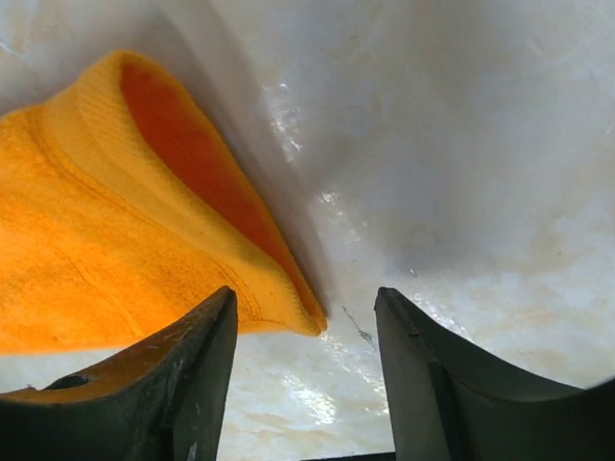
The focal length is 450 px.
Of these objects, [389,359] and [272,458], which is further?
[272,458]

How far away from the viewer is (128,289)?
0.203 meters

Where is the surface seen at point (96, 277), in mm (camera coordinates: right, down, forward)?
(-95, 21, 205)

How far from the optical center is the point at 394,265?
15.7cm

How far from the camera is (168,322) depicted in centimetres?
21.1

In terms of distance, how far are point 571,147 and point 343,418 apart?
177 mm

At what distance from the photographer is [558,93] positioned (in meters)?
0.107

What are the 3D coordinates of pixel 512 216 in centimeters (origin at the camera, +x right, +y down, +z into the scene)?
(6.1, -0.4, 13.1)

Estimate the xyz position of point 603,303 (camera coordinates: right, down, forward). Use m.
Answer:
(0.096, 0.024, 0.141)

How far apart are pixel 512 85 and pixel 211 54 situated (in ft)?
0.266

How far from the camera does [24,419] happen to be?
4.5 centimetres

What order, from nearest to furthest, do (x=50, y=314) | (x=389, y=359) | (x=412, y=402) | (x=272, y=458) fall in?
(x=412, y=402), (x=389, y=359), (x=50, y=314), (x=272, y=458)

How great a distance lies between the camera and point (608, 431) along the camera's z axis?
3.9 cm

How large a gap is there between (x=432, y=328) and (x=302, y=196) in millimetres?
65

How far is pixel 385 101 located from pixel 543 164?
0.046 metres

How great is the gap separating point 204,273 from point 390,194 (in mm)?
83

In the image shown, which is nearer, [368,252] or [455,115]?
[455,115]

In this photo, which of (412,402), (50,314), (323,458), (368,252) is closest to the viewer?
(412,402)

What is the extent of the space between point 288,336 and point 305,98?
11.3cm

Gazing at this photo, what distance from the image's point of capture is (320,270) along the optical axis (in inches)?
6.65

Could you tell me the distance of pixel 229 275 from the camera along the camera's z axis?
6.89 inches

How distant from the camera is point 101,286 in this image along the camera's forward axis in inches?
8.20

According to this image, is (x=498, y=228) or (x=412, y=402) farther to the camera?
(x=498, y=228)
